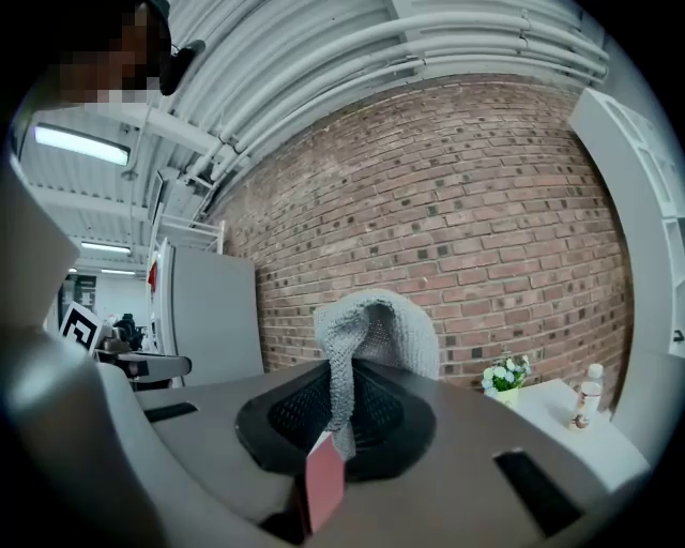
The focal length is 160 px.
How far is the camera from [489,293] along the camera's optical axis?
18.97 inches

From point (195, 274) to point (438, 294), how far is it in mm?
1099

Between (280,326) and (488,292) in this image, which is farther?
(280,326)

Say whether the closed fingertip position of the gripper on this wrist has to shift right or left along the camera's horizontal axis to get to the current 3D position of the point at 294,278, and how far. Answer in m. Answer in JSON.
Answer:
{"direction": "left", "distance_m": 0.269}

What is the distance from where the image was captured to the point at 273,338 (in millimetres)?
959

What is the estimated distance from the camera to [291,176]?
3.230 ft

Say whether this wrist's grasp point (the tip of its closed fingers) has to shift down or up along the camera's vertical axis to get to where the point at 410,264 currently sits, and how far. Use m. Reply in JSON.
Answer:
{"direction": "up", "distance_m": 0.110}

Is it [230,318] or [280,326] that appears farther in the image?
[280,326]

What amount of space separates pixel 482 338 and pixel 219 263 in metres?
1.27

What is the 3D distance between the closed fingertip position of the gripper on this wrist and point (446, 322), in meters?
0.61

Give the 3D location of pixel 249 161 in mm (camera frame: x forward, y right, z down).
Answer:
(1225, -900, -1138)

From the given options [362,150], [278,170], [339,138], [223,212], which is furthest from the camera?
[223,212]

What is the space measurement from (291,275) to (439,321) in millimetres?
779

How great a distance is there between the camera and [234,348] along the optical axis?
76.0cm

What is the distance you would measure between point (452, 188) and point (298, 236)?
0.82m

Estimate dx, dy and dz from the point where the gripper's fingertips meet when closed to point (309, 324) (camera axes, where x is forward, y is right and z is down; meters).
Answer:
(0.726, -0.171, 0.192)

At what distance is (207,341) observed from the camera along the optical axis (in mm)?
630

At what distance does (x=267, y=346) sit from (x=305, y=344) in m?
0.35

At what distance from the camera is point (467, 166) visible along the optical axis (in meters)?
0.52

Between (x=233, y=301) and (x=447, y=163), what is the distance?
1.30m

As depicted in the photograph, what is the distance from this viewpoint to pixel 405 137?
65.0 cm

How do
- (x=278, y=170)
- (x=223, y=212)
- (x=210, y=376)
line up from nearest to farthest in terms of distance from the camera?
(x=210, y=376), (x=278, y=170), (x=223, y=212)

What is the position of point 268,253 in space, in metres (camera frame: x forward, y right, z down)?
(1.024, -0.506, -0.174)

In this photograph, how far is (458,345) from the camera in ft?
1.71

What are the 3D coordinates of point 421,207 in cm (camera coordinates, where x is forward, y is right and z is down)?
(61.6, 33.1, -30.6)

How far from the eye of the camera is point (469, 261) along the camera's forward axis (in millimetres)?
524

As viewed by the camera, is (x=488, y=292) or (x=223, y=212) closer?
(x=488, y=292)
